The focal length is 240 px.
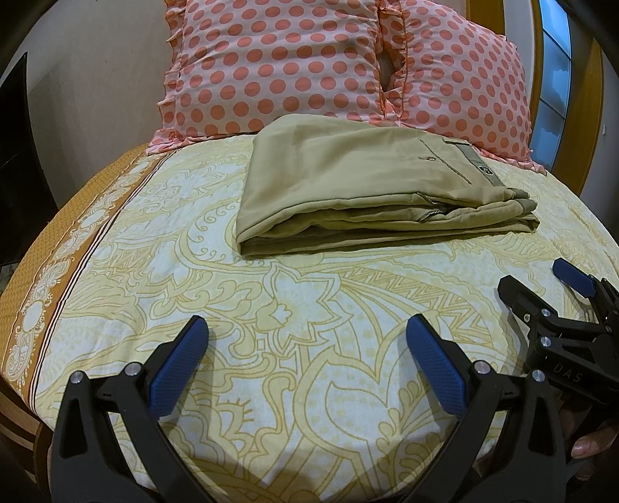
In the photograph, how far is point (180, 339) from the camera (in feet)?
0.278

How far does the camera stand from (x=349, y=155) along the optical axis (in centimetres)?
23.7

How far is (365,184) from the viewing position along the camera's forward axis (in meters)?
0.158

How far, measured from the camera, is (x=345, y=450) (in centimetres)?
7.1

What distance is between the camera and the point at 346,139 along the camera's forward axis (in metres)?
0.247

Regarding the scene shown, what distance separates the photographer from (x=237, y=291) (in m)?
0.131

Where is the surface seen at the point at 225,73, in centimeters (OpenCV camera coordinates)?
(-14.6, -32.2, 31.3)

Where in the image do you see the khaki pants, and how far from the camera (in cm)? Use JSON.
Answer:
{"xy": [359, 181], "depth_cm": 16.9}

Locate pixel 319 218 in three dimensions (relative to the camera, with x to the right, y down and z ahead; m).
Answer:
(0.007, -0.022, 0.146)

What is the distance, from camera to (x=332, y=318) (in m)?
0.119

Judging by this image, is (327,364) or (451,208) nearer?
(327,364)

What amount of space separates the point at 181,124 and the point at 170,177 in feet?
0.653

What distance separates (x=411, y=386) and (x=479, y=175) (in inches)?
10.66

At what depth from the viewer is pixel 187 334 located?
0.292 ft

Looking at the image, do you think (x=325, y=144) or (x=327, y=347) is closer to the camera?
(x=327, y=347)

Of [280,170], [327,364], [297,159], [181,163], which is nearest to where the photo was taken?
[327,364]

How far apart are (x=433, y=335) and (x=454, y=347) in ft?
0.037

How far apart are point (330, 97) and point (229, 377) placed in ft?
1.394
